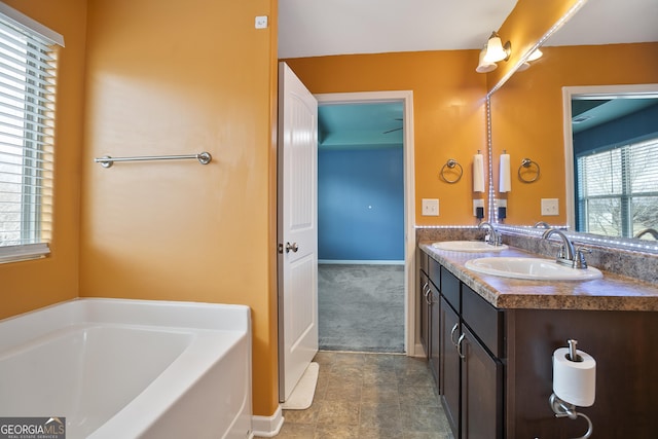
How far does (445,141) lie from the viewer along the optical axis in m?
2.22

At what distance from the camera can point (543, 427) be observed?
786mm

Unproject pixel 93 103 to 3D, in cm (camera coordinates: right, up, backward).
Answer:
(-129, 64, -156)

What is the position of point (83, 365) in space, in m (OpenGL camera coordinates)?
(-1.14, -0.68, -1.32)

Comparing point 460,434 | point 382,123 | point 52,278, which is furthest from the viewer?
point 382,123

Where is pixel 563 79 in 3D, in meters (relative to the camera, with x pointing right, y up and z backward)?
(1.13, 0.67, -1.37)

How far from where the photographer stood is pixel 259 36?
4.74ft

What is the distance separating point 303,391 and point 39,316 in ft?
4.60

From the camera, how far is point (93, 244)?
156cm

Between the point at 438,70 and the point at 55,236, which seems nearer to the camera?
the point at 55,236

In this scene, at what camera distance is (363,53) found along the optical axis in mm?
2289

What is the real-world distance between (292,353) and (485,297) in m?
1.22

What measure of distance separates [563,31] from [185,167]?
1.98 metres

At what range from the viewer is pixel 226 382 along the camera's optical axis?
1.18 meters

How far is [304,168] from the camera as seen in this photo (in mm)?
1939

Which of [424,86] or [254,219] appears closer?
[254,219]

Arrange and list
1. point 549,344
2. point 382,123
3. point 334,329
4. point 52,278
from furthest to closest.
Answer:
point 382,123, point 334,329, point 52,278, point 549,344

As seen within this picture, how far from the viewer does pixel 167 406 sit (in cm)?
82

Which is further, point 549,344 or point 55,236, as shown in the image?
point 55,236

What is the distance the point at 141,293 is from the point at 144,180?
604 millimetres

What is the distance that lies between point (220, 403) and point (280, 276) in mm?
636

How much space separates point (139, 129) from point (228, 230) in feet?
2.43

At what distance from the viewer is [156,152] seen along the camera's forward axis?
1514 mm
